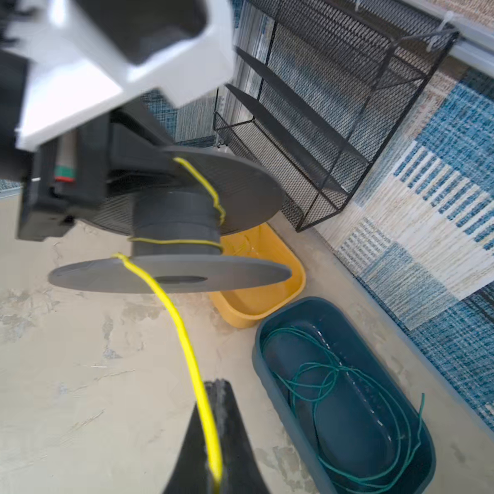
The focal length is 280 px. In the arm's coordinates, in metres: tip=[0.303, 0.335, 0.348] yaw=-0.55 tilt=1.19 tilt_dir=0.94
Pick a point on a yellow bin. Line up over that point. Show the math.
Yellow bin: pixel (250, 303)
Where the gripper would land: (157, 475)
Gap right in the image: about 0.133 m
Gap up in the image: about 0.226 m
Image right, in the arm's axes = (cos(yaw), sin(yaw)) = (cos(-0.55), sin(-0.55)) = (0.853, -0.523)
Image up, in the arm's axes = (-sin(yaw), cos(yaw)) = (0.523, 0.853)
Move = gap right * image right + gap up * image up = 0.133 * (0.853, -0.523) + 0.226 * (0.523, 0.853) = (0.232, 0.123) m
Goal = tip + move = (0.303, 0.335) + (0.232, 0.123) = (0.535, 0.458) m
Length of the move = sqrt(0.232^2 + 0.123^2) = 0.263 m
Already lined up (within 0.02 m)? 0.263 >= 0.02, so no
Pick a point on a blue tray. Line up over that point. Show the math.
Blue tray: pixel (356, 429)
Where the gripper would land: (157, 475)
Gap right in the image: about 0.278 m
Gap up in the image: about 0.051 m
Image right, in the arm's axes = (cos(yaw), sin(yaw)) = (cos(-0.55), sin(-0.55)) = (0.853, -0.523)
Image up, in the arm's axes = (-sin(yaw), cos(yaw)) = (0.523, 0.853)
Move = gap right * image right + gap up * image up = 0.278 * (0.853, -0.523) + 0.051 * (0.523, 0.853) = (0.264, -0.102) m
Goal = tip + move = (0.303, 0.335) + (0.264, -0.102) = (0.567, 0.233) m
Length of the move = sqrt(0.264^2 + (-0.102)^2) = 0.283 m
Already lined up (within 0.02 m)? 0.283 >= 0.02, so no
